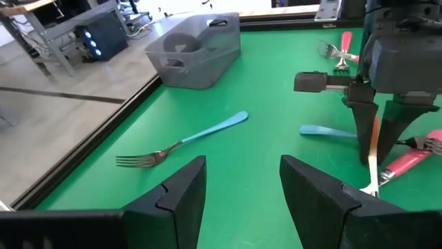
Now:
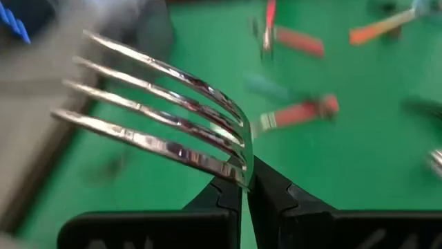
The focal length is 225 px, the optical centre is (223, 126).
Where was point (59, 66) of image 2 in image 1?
[117, 84]
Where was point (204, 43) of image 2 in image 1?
[270, 61]
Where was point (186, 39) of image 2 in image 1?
[252, 56]
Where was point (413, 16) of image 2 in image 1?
out of view
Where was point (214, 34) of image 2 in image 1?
[282, 55]
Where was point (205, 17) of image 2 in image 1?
[273, 41]
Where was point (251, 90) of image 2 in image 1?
[323, 109]
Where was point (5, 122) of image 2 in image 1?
[59, 123]
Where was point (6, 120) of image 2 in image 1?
[60, 121]
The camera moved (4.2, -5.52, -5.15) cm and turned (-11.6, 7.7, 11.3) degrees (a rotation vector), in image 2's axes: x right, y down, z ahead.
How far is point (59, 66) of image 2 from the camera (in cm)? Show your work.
In image 1: (117, 84)
Lens distortion: small
Without the rotation = (117, 84) rotated by (11.6, -7.7, -11.3) degrees = (58, 57)
Disparity in y = 57 − 66 = -9 px, too small to triangulate
Estimated depth ≈ 219.7 cm
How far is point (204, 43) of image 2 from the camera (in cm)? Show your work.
In image 1: (270, 61)
Lens distortion: small
Without the rotation = (270, 61) rotated by (11.6, -7.7, -11.3) degrees = (223, 4)
Disparity in y = 4 − 43 = -39 px
Pixels from centre = 4 − 126 = -122 px
Depth = (focal length × move down − pixels from centre × move ahead) ÷ disparity = (225 × (-5.52) − (-122) × (-5.15)) ÷ (-39) = (-1242 − 628.3) ÷ (-39) = -1870.3 ÷ (-39) = 48.0 cm
